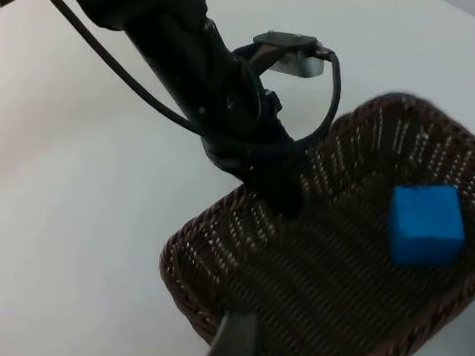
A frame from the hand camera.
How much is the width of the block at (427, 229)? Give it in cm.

5.9

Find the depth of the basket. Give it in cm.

49.6

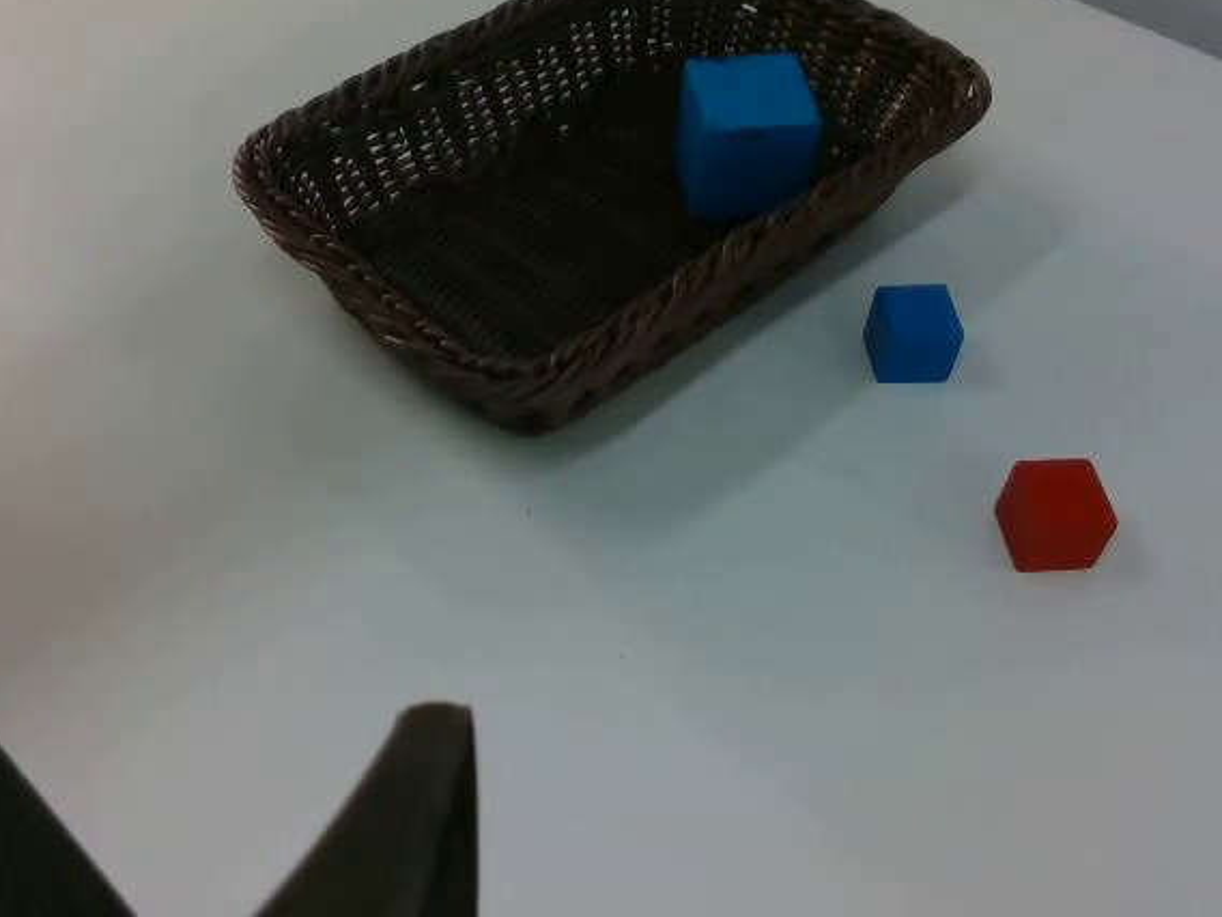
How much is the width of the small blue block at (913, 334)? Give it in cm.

3.9

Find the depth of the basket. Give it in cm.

60.4

